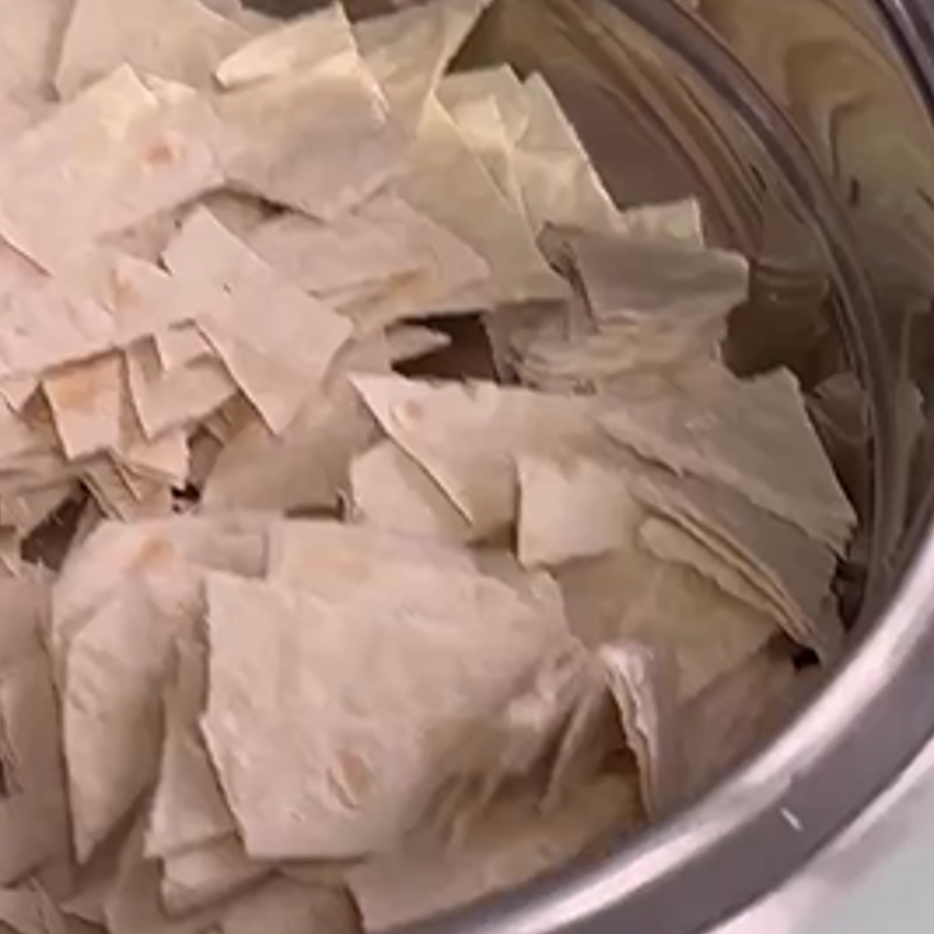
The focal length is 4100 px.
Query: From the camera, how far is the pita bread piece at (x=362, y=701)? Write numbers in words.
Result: Four hundred seventy-eight millimetres
